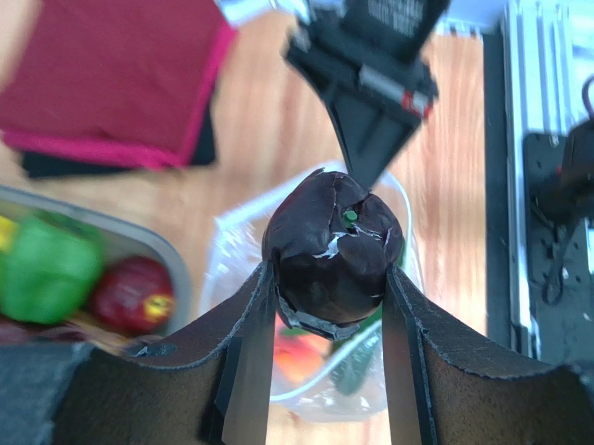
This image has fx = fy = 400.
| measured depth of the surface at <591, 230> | 17.9 inches |
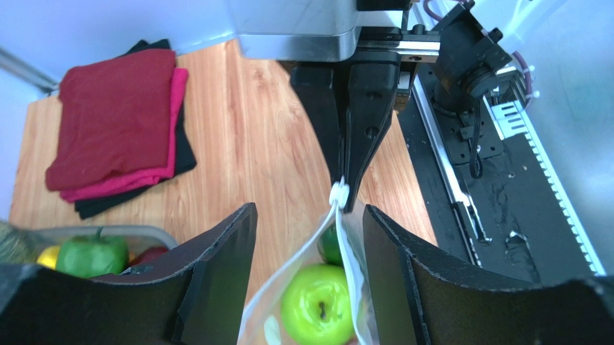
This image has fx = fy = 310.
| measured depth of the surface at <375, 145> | 7.7 inches |
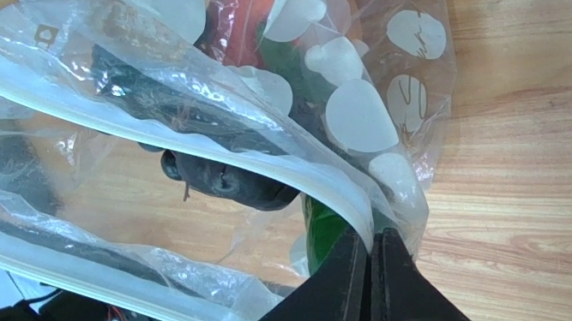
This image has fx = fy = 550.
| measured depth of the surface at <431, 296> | 3.7 inches |
